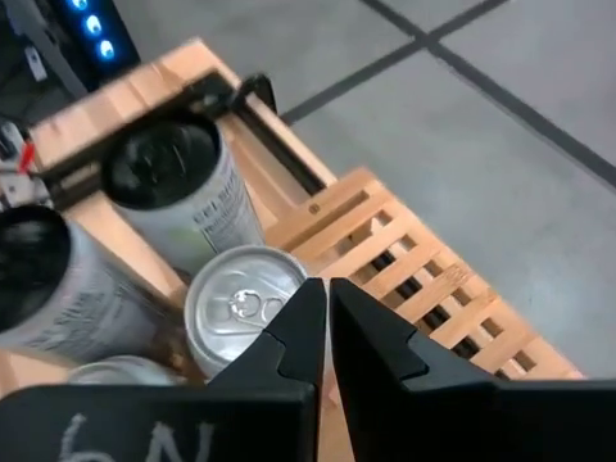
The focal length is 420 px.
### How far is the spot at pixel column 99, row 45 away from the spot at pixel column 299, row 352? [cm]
Roughly 212.6 cm in a straight line.

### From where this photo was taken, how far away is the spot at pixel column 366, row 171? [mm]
347 mm or so.

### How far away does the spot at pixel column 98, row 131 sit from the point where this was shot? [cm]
Estimated at 62.5 cm.

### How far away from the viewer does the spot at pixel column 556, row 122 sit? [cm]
158.3 cm or so.

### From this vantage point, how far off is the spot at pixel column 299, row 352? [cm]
Close to 6.7 cm.

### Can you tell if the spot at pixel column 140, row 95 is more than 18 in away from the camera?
Yes

